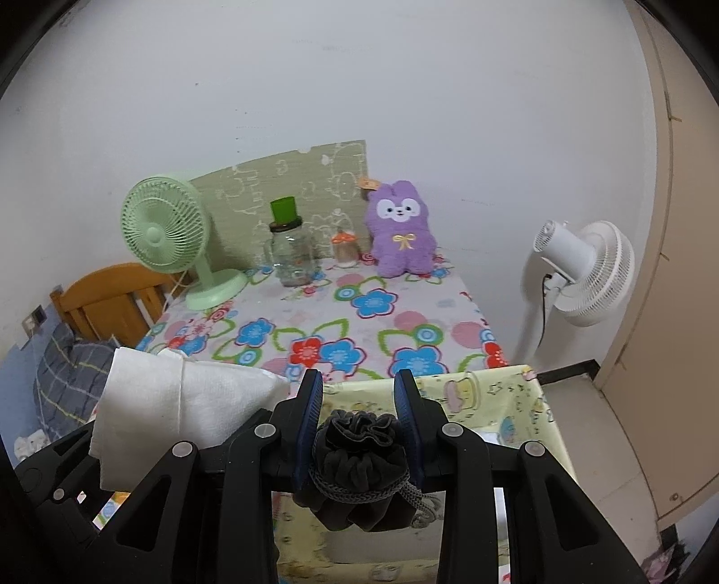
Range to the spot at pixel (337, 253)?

about 616 millimetres

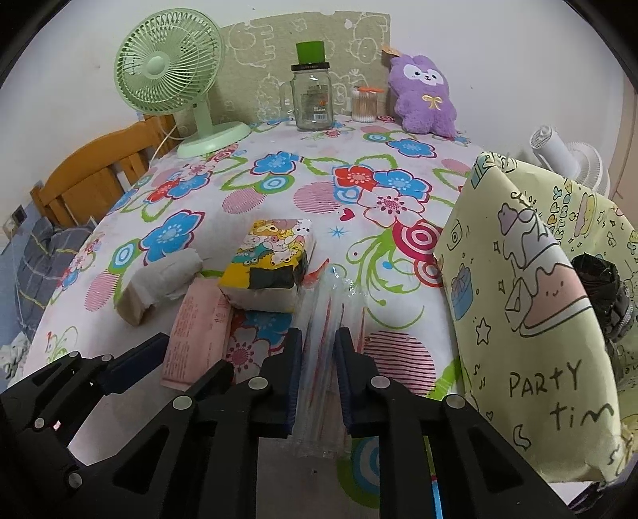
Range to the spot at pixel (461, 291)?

about 128 millimetres

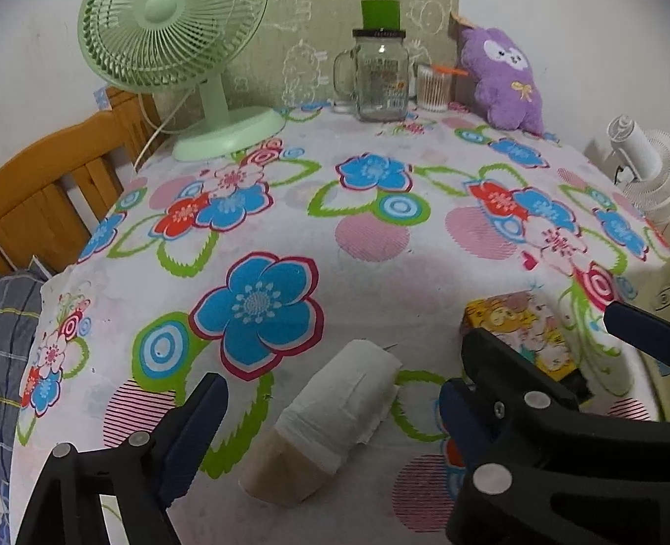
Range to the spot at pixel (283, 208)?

about 250 millimetres

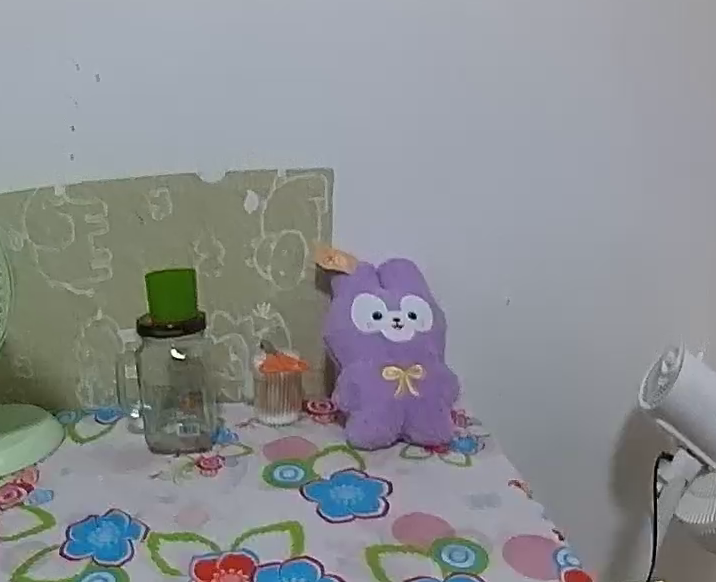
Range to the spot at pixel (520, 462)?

about 842 millimetres

